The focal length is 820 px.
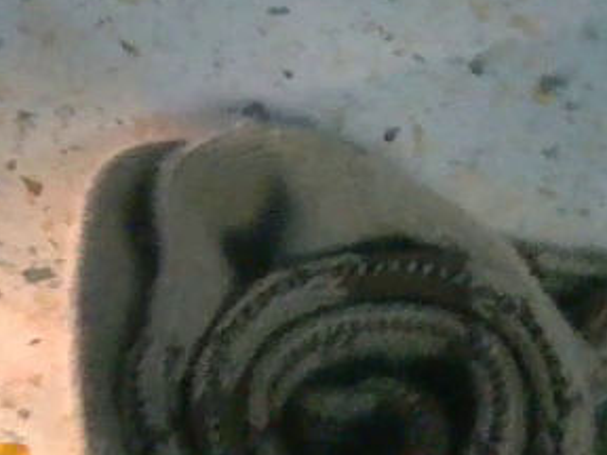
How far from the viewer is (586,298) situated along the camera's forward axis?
0.315 feet

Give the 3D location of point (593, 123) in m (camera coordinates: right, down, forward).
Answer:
(0.029, -0.011, 0.084)

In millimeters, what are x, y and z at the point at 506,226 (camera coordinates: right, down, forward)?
(22, 0, 92)

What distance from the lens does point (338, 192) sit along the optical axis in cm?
8.0

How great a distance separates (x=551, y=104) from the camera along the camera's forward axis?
0.082m

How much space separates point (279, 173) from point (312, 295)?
0.014m

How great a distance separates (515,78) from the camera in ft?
0.265

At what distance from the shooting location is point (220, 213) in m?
0.078

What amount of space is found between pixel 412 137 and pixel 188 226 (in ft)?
0.082

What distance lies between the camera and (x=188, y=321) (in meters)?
0.072

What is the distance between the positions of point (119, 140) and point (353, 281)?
0.097 ft

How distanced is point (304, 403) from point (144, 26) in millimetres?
38

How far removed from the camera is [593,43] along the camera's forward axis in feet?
0.257

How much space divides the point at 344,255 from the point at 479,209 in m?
0.022

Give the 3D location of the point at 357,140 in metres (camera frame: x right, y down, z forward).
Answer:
(0.005, -0.009, 0.085)

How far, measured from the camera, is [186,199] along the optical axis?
0.078 meters

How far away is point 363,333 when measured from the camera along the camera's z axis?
7.4 cm
